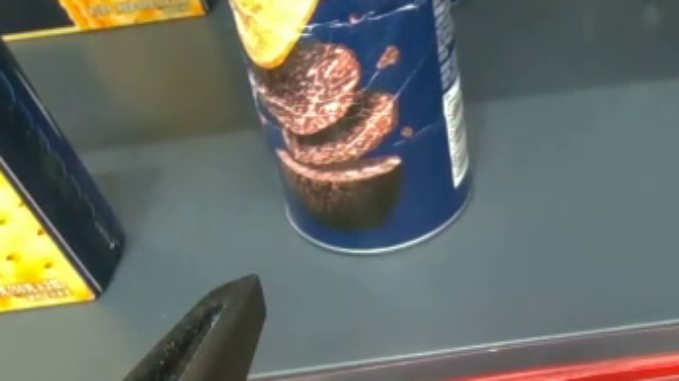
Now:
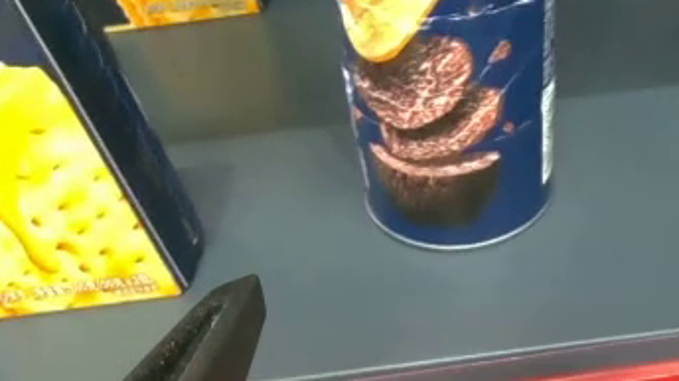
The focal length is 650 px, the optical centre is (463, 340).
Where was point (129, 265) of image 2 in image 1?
[38, 270]
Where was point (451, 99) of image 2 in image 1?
[342, 105]
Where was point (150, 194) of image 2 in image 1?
[55, 200]
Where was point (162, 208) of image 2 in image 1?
[69, 213]
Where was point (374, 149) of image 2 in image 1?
[279, 154]
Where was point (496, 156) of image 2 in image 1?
[397, 161]
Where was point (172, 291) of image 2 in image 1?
[86, 295]
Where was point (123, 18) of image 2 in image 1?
[67, 21]
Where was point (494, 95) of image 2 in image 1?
[387, 101]
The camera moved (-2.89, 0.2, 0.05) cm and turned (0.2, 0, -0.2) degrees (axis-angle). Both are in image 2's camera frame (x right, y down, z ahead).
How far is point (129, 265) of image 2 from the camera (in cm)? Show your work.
Same point in image 1: (38, 270)
Lens distortion: small
Corrected for the turn = (38, 270) rotated by (-0.2, 0, 0.2) degrees = (38, 271)
Parallax in x = 38 − 129 = -91 px
Pixels from centre = 38 − 463 = -425 px
Depth = (focal length × move right − pixels from centre × move ahead) / parallax = (650 × (-2.89) − (-425) × 0.05) / (-91) = (-1878.5 − (-21.25)) / (-91) = -1857.25 / (-91) = 20.4 cm
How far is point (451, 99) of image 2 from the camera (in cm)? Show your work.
Same point in image 1: (342, 105)
Lens distortion: small
Corrected for the turn = (342, 105) rotated by (-0.2, 0, 0.2) degrees = (343, 107)
Parallax in x = 343 − 451 = -108 px
Pixels from centre = 343 − 463 = -120 px
Depth = (focal length × move right − pixels from centre × move ahead) / parallax = (650 × (-2.89) − (-120) × 0.05) / (-108) = (-1878.5 − (-6)) / (-108) = -1872.5 / (-108) = 17.3 cm
